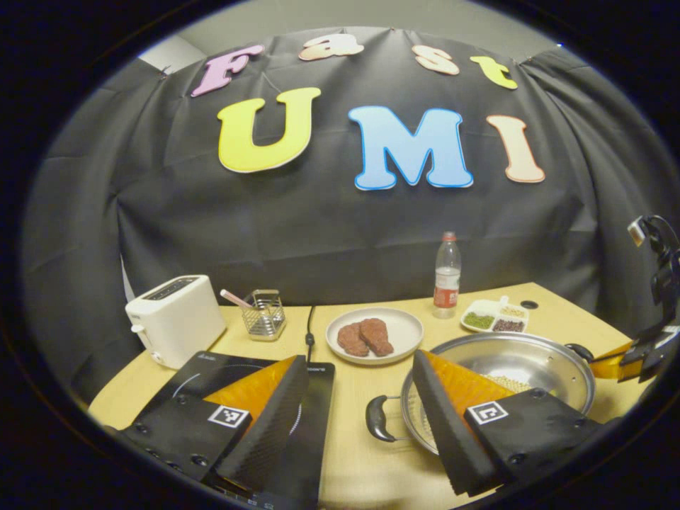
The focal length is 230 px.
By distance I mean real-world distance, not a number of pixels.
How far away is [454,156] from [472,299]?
1.682 feet

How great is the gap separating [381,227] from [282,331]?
42.9 cm

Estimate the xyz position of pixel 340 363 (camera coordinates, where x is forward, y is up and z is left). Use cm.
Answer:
(40.4, -24.5, 0.2)

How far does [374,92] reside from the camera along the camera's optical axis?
0.56 metres

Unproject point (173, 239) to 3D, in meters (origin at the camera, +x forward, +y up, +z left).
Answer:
(0.645, 0.065, 0.591)

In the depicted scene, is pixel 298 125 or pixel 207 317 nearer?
pixel 207 317

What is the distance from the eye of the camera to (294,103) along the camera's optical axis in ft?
1.87

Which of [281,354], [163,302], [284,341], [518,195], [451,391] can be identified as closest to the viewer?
[451,391]

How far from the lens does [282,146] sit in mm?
603

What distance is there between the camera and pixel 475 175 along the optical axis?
59.6 centimetres

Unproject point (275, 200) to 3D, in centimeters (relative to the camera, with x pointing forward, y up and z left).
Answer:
(63.9, 18.3, 19.2)

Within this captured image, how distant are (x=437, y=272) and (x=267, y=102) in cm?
80.8

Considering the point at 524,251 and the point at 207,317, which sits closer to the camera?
the point at 207,317

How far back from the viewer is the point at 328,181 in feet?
2.06

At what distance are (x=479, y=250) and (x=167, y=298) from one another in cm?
85.6

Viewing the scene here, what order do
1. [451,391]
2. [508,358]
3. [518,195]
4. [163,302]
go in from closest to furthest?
[451,391]
[508,358]
[163,302]
[518,195]

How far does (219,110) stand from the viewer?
1.877 feet

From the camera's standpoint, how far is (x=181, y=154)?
595mm

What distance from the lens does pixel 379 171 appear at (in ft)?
2.03

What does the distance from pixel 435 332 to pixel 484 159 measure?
0.64 meters

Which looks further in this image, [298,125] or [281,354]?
[298,125]

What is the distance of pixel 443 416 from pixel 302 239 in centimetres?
63.0

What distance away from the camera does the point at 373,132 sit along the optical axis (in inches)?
23.31
